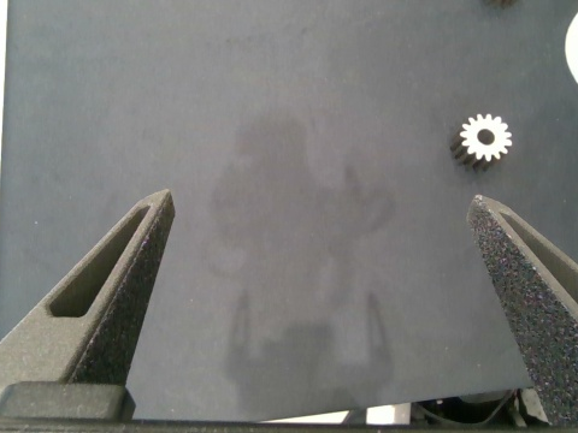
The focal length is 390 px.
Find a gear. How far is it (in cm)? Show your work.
Pixel: (479, 146)
Edge pixels: (469, 165), (498, 117)
Span in pixels = √((498 - 469)² + (165 - 117)²) = 56 px
True span ≈ 4.6 cm
Distance from the camera = focal length × true span / span in pixels = 390 × 4.6 / 56 = 32.0 cm
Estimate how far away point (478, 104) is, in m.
0.357
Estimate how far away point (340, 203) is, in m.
0.343
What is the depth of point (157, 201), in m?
0.113
